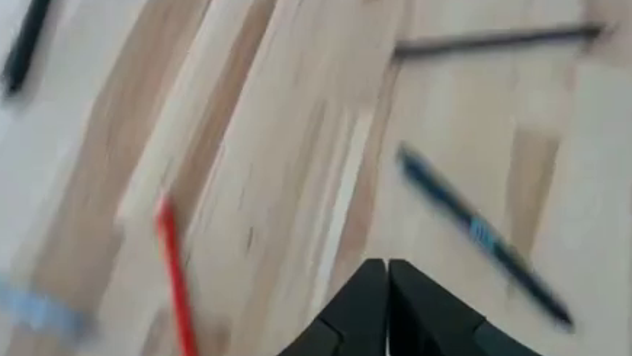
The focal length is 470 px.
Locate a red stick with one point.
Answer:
[177,292]

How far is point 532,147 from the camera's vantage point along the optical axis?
0.302 metres

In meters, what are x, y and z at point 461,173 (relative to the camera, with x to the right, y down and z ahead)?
(0.092, -0.003, 0.293)

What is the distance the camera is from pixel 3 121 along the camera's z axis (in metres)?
0.306

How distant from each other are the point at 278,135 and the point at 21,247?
159 millimetres

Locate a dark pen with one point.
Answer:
[481, 233]

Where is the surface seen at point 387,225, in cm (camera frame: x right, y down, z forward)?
(4.3, 2.9, 27.9)

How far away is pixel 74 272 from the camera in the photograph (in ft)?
0.876

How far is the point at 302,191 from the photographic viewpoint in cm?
28.8

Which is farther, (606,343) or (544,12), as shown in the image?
(544,12)

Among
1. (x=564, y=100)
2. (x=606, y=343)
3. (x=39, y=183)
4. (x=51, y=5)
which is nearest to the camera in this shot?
(x=606, y=343)

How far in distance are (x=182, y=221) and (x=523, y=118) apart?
0.230 meters

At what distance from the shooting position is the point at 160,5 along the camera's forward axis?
346 mm

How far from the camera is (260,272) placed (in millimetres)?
267

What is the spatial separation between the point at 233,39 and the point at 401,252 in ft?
0.608

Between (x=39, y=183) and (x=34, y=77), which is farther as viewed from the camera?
(x=34, y=77)

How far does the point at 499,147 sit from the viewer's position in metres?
0.301

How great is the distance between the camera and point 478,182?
0.291 meters
